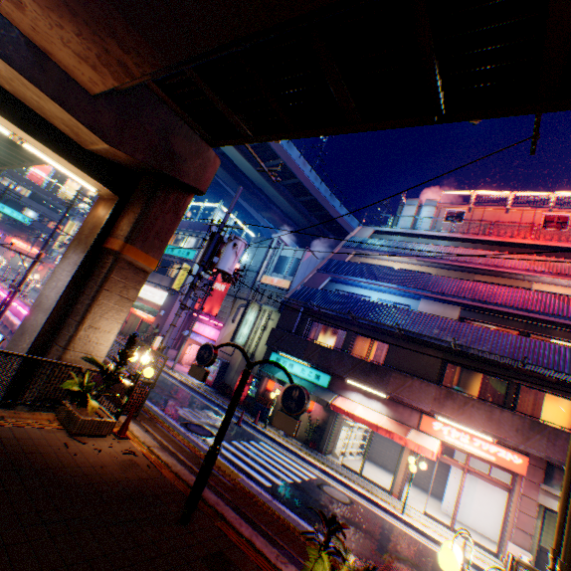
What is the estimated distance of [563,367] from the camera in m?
13.3

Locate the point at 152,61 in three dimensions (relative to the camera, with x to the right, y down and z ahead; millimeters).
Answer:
(-2542, -4291, 5881)

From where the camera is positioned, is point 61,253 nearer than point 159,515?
No

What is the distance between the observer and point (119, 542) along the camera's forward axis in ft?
16.4

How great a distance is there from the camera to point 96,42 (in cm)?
596

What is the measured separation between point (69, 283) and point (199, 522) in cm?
737

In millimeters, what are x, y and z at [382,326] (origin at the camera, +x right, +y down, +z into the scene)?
(5146, 2164, 17218)

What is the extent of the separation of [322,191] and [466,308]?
92.0 ft

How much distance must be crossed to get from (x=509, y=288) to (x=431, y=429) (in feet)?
28.9

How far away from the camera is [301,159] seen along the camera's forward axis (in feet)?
127

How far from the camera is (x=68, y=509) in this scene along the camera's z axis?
17.0ft

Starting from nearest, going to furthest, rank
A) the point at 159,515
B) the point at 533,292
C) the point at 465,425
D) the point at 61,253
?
the point at 159,515
the point at 465,425
the point at 533,292
the point at 61,253

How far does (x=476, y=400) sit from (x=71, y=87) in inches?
693

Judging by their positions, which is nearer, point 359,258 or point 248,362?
point 248,362

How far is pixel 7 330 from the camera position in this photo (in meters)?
16.6

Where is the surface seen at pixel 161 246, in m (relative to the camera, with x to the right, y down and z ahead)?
(-4.18, -1.34, 10.54)

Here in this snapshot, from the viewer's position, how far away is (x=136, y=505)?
6055 mm

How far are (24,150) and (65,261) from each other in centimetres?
1580

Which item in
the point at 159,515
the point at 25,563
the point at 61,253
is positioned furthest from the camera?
the point at 61,253

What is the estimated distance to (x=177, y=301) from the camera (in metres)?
27.9

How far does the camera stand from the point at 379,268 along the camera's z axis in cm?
2184

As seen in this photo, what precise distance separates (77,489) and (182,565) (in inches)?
92.0

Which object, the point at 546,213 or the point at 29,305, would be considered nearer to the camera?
the point at 29,305
